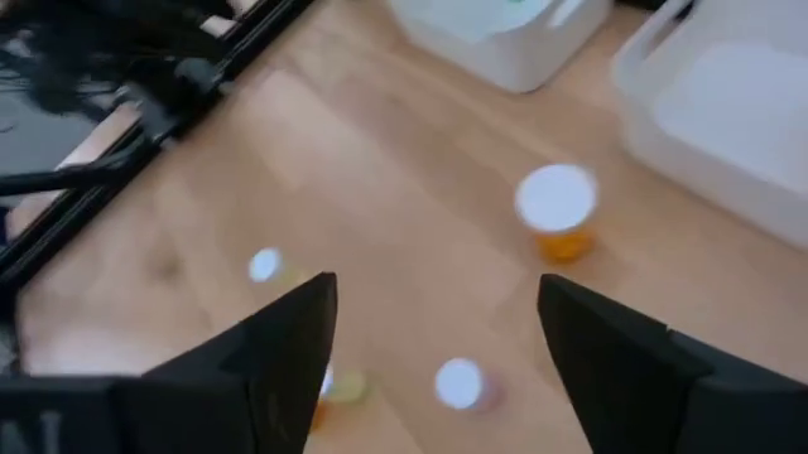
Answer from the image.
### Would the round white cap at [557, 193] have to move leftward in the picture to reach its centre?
yes

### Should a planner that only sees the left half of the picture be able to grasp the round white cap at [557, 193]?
no

